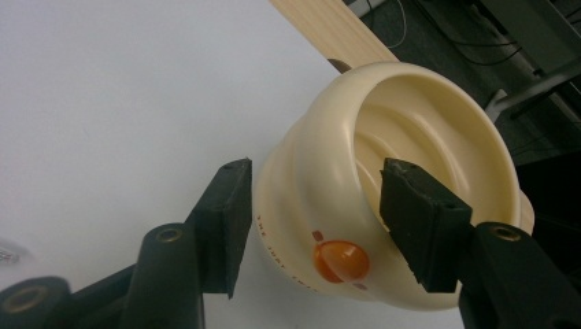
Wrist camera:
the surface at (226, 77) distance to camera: 20.3cm
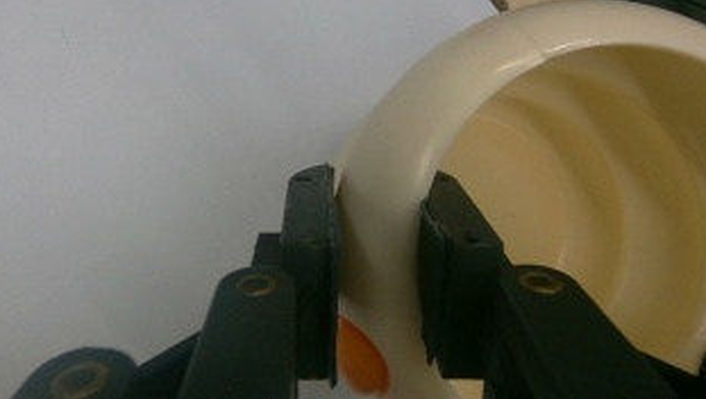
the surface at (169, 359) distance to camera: 6.5cm
